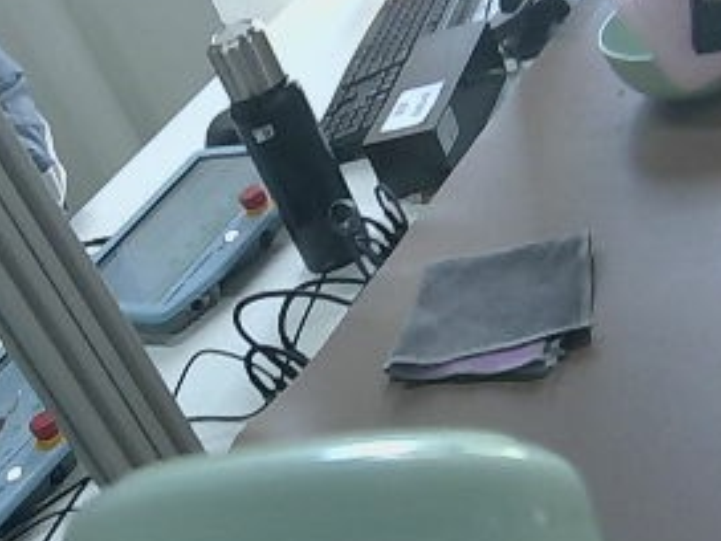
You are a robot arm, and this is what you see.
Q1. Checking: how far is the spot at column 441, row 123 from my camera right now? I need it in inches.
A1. Maybe 48.1 inches.

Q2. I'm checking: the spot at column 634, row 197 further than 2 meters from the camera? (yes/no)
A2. no

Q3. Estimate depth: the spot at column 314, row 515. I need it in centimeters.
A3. The camera is 10.2 centimeters from the spot at column 314, row 515.

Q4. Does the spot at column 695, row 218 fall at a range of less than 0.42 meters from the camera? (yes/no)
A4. no

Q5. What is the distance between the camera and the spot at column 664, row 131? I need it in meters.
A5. About 0.946 meters from the camera.

